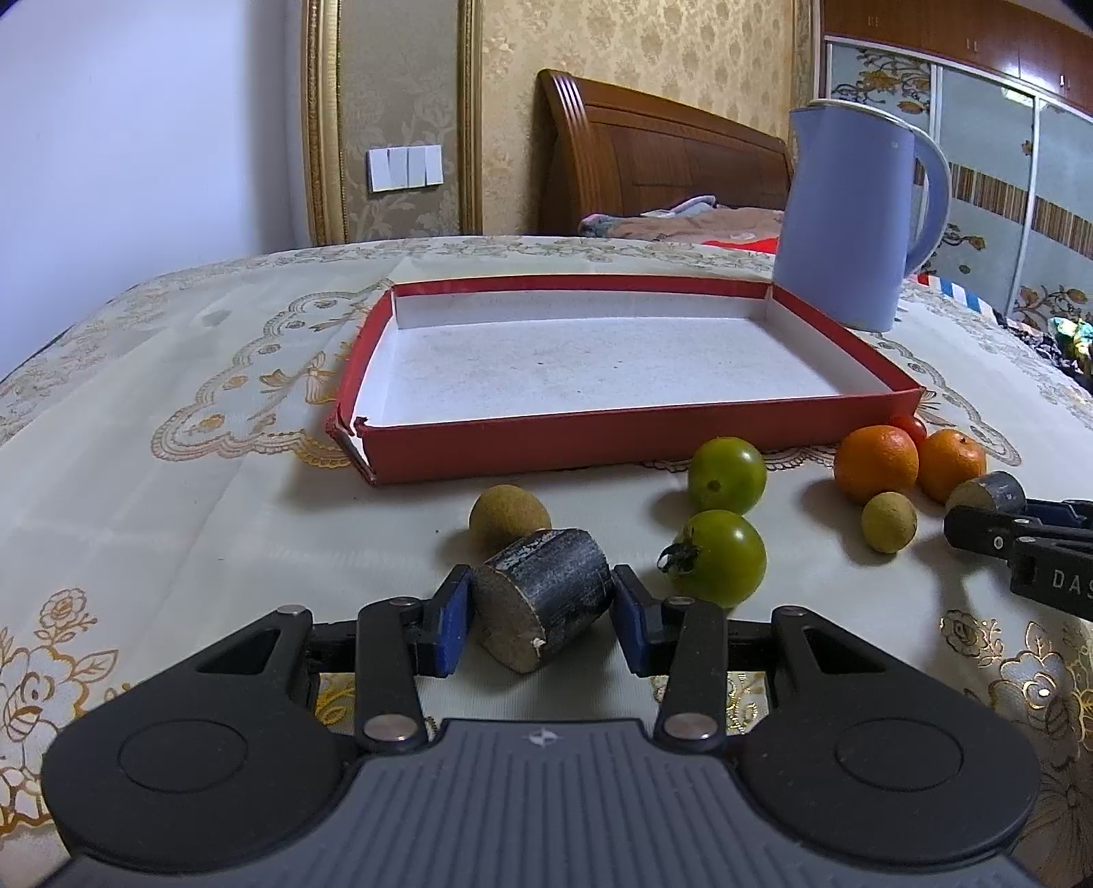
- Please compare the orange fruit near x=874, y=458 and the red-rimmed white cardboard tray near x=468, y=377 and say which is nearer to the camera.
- the orange fruit
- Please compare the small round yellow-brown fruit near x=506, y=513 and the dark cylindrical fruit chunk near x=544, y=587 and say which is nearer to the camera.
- the dark cylindrical fruit chunk
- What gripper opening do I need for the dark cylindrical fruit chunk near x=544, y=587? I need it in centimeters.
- 4.2 centimeters
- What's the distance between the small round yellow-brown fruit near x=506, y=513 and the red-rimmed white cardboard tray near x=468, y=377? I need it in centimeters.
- 14.9 centimeters
